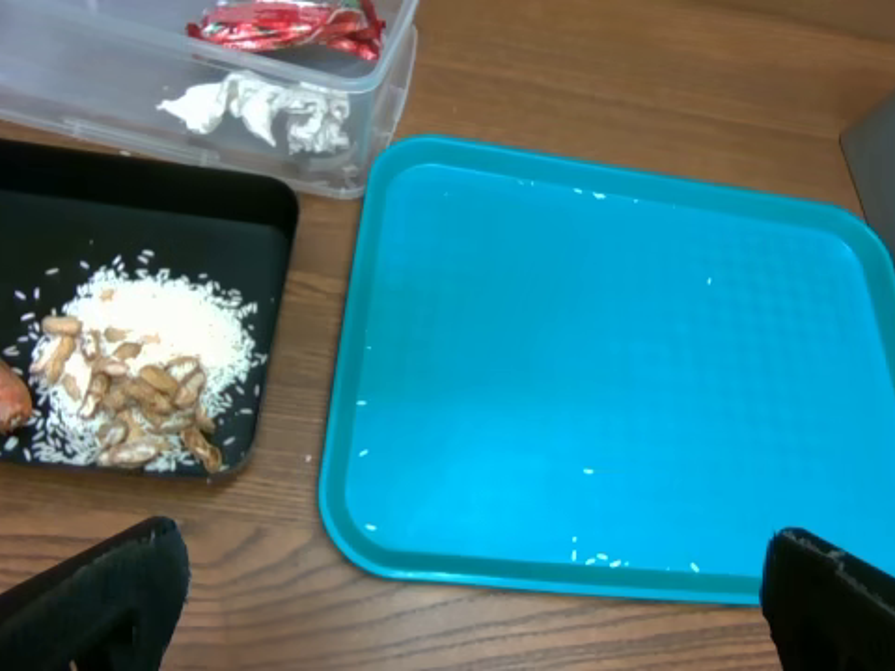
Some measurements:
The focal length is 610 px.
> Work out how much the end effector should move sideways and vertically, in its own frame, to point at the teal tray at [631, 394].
right by 10.1 cm, down by 13.7 cm
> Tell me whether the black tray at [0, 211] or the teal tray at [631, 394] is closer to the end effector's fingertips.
the teal tray
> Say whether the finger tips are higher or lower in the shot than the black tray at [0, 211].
lower
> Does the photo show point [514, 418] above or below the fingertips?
above
